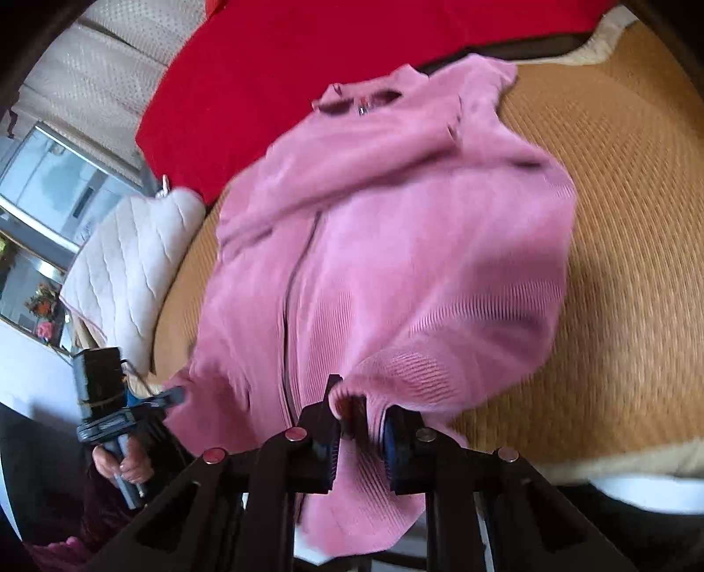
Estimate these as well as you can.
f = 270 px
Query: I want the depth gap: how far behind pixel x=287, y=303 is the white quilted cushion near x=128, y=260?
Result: Around 34.0cm.
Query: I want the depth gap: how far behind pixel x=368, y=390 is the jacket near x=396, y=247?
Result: Around 8.1cm.
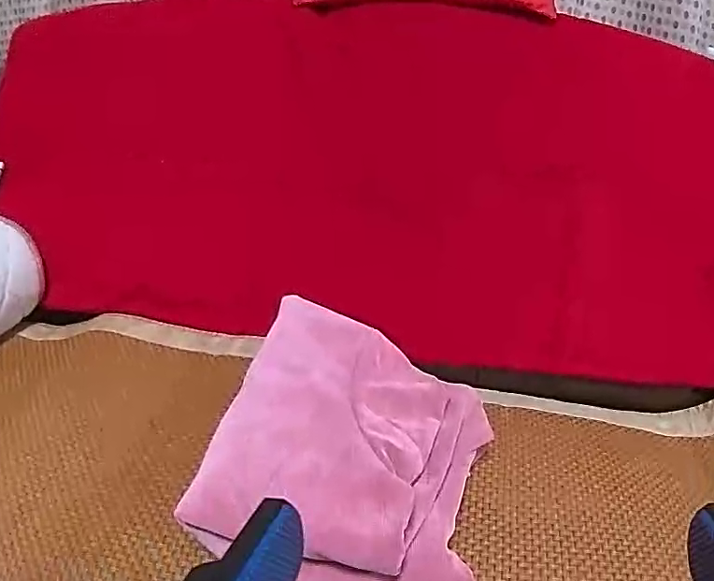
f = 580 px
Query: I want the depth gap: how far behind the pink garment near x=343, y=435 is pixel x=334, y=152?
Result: Around 34.9cm.
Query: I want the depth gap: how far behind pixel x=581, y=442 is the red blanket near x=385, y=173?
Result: Around 19.1cm.
